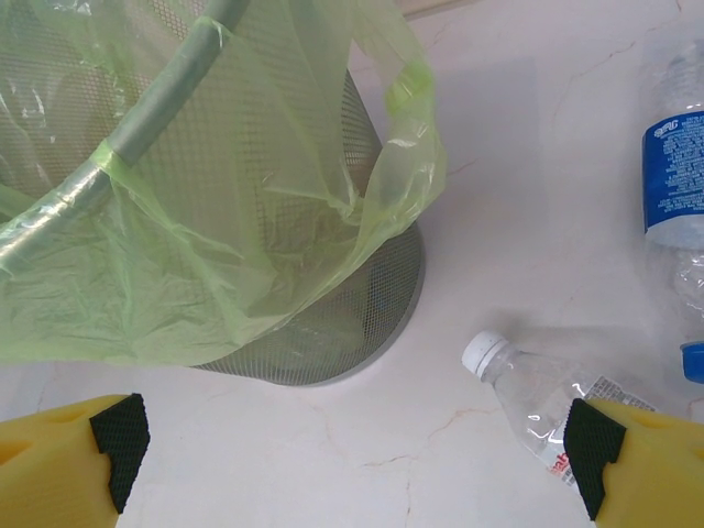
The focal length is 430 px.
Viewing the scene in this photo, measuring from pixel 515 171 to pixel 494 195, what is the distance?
0.093 feet

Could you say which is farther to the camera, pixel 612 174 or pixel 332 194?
pixel 612 174

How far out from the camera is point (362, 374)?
0.359 metres

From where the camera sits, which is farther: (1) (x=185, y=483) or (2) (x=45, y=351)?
(1) (x=185, y=483)

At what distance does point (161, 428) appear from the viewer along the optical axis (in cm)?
42.4

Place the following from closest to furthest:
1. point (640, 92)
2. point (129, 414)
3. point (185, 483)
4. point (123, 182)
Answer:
1. point (129, 414)
2. point (123, 182)
3. point (640, 92)
4. point (185, 483)

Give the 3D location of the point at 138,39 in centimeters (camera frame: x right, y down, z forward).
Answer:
(-15.0, -15.9, 30.2)

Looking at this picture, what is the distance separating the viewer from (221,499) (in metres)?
0.366

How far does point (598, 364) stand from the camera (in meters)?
0.290

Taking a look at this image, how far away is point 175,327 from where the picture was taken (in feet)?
0.610

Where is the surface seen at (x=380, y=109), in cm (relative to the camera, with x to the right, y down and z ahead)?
(3.3, -16.9, 47.3)

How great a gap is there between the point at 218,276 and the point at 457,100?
1.166 feet

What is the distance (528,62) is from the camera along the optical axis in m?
0.415

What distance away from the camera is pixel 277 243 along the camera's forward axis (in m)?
0.182

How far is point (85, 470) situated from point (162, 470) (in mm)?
386

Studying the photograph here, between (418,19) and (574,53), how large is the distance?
192mm

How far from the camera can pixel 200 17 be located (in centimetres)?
12.4
